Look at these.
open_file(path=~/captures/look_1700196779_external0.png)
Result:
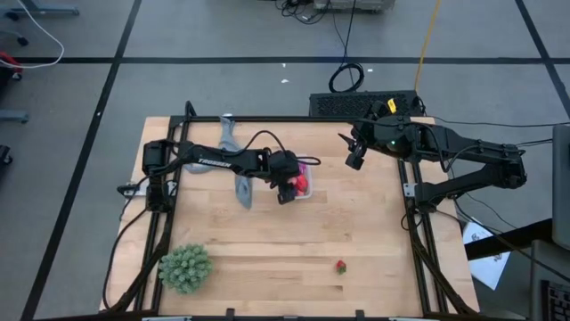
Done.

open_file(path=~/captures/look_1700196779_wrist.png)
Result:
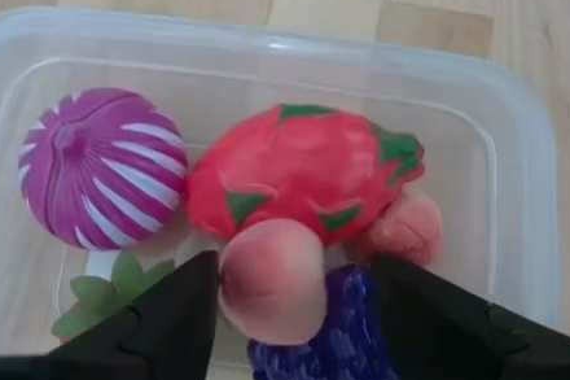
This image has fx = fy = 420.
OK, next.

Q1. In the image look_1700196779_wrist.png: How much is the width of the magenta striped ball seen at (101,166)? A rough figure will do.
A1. 52 mm

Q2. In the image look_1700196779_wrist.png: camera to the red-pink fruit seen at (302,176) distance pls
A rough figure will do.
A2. 118 mm

